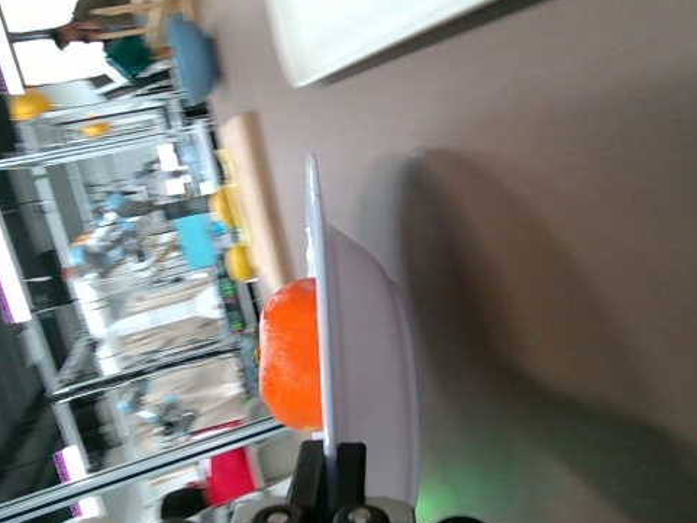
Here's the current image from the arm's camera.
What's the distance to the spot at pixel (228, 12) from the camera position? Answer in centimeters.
65.3 cm
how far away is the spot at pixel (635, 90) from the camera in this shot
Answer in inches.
4.7 in
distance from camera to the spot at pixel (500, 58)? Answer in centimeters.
16.3 cm
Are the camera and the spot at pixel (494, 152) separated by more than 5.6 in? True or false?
True
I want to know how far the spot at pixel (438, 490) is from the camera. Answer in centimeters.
31.4 cm
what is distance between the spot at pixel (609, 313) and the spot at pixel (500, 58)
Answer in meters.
0.079 m
